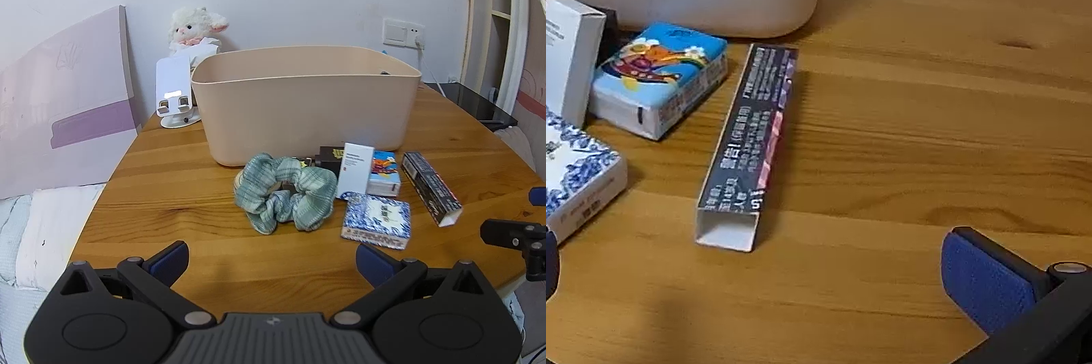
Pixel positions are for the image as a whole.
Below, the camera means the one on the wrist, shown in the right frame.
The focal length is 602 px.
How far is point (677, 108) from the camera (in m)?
0.289
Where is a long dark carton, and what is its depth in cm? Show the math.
Location: (751, 141)
Opposite edges: (718, 140), (775, 154)
Apparent size = √((775 − 718)² + (154 − 140)²) = 59 px
True size ≈ 2.5 cm
Depth = focal length × true size ÷ apparent size = 602 × 2.5 ÷ 59 = 25.5 cm
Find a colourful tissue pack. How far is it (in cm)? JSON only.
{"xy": [659, 81], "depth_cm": 28.5}
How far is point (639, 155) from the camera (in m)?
0.278
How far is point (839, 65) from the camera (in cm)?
33.4
